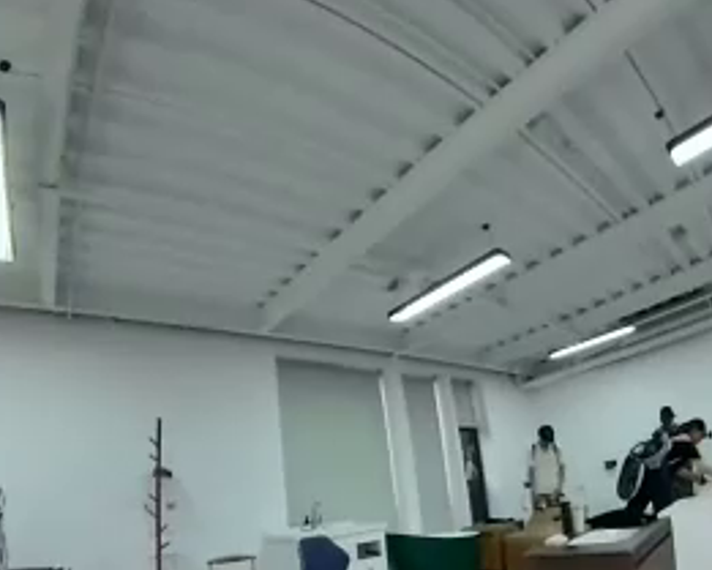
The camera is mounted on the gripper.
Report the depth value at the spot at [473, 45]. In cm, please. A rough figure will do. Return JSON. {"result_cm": 190}
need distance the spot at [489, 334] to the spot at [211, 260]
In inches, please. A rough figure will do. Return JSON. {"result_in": 140}
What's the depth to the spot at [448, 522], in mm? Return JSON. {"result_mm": 4496}
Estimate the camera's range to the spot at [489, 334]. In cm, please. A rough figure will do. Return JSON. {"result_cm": 518}
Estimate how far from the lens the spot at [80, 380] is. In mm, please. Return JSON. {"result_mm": 2795}
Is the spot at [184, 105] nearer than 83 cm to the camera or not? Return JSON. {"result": false}
